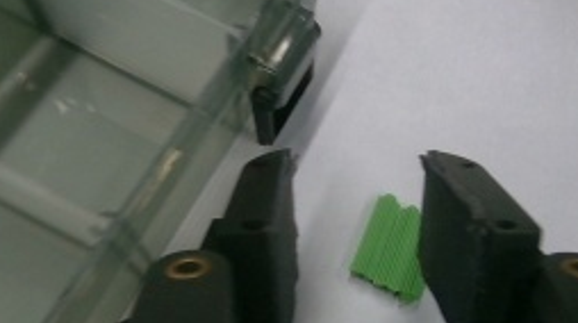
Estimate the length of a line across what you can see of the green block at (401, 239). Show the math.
Physical size: about 2.5 cm
Endpoints: (382, 288), (415, 206)
Size in the image = sqrt((415 - 382)^2 + (288 - 206)^2) = 88 px
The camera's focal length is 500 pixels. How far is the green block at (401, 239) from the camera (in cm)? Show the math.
Depth = focal length * physical size / size in the image = 500 * 2.5 / 88 = 14.2 cm
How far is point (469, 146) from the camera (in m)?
0.154
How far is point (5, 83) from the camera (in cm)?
13.5
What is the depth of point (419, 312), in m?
0.135
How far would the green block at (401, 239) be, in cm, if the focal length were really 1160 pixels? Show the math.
Depth = focal length * physical size / size in the image = 1160 * 2.5 / 88 = 33.0 cm
